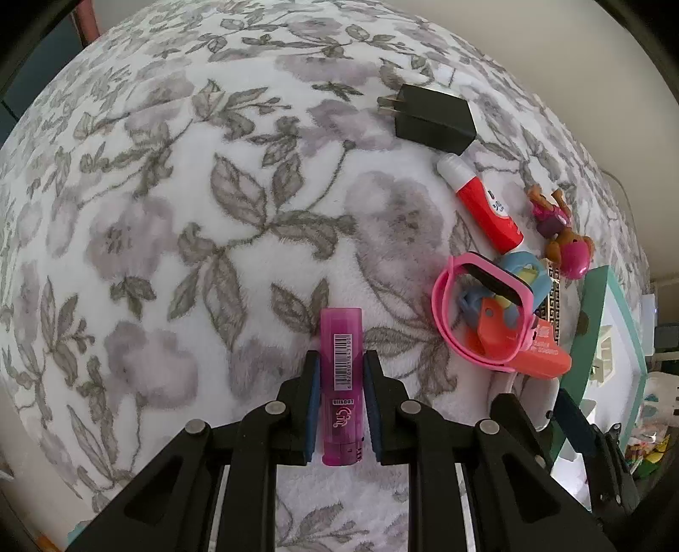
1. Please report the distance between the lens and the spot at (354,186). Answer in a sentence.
I'd say 14.3 cm.
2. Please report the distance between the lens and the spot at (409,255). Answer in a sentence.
I'd say 14.3 cm.
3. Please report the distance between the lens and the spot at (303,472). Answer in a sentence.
I'd say 11.6 cm.
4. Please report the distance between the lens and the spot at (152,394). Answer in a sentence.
I'd say 10.7 cm.
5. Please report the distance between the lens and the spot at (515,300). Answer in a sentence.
I'd say 11.1 cm.
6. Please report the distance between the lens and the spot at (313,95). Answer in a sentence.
I'd say 14.9 cm.
